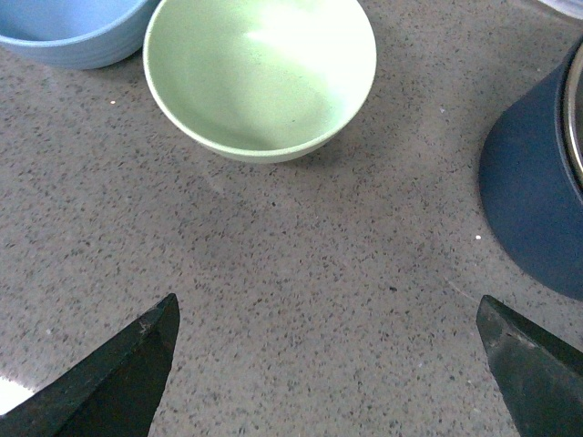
1. What's the distance to the spot at pixel (357, 225) from the camera position?
249 millimetres
2. For this image, determine the depth of the spot at pixel (40, 299).
227 millimetres
3. Which one's nearer, the spot at pixel (190, 183) or the spot at pixel (534, 186)?
The spot at pixel (534, 186)
4. is the spot at pixel (196, 370) more distant from the lens than the spot at pixel (466, 67)
True or false?
False
5. Where along the depth axis is the spot at pixel (12, 220), counting from the camera?
238 millimetres
6. Please estimate how far the spot at pixel (40, 299) lies from the spot at pixel (466, 67).
345 millimetres
